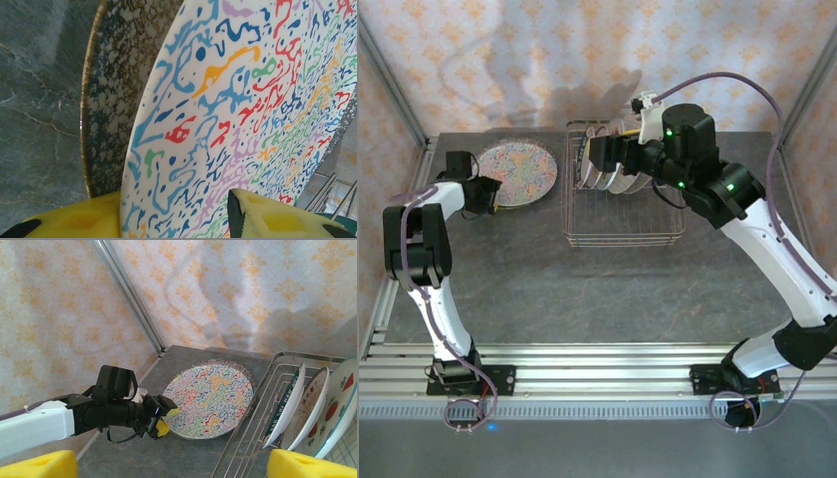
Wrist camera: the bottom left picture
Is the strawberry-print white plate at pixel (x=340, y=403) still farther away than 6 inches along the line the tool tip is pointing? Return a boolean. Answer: true
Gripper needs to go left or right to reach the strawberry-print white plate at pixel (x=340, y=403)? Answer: right
